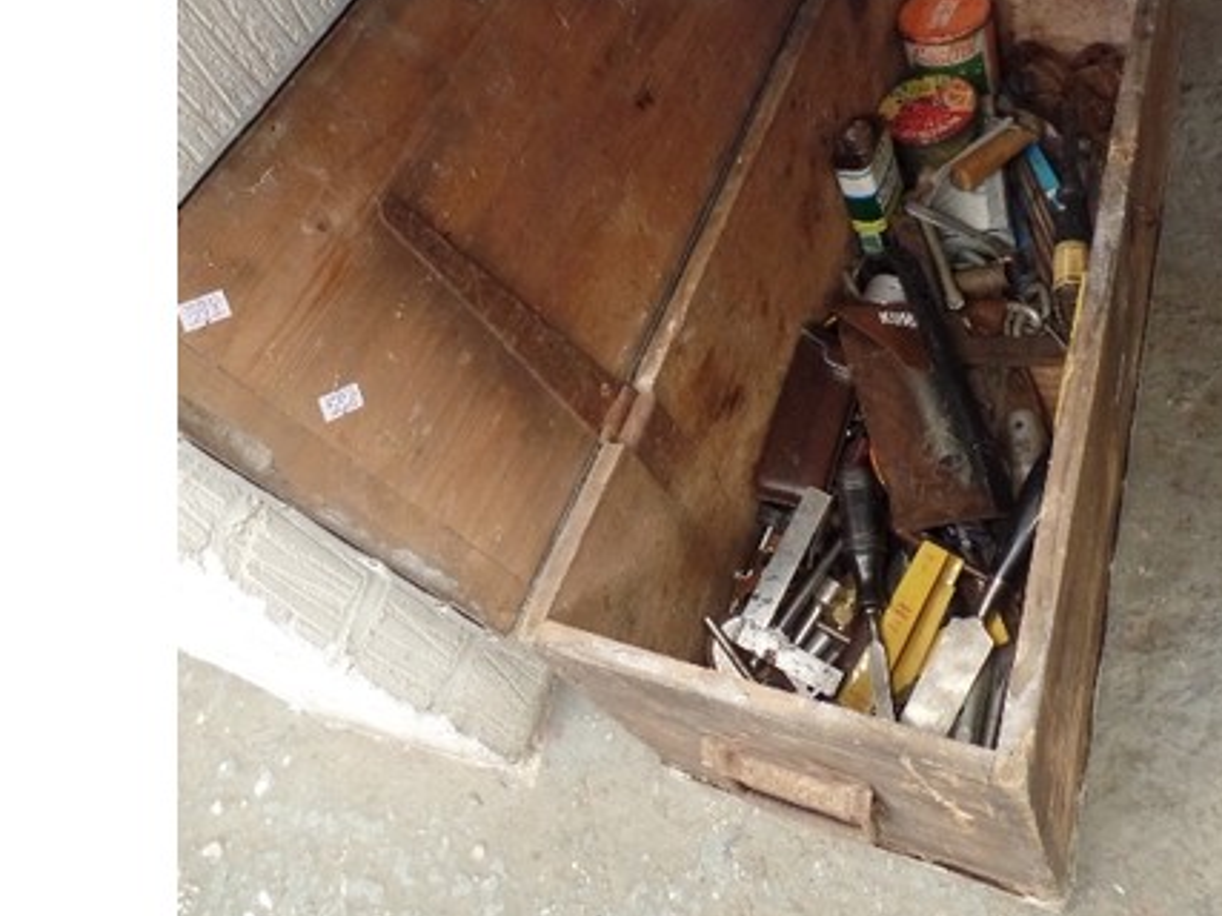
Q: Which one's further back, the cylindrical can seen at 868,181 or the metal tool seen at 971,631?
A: cylindrical can
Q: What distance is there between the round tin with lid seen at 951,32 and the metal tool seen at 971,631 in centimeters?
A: 51.0
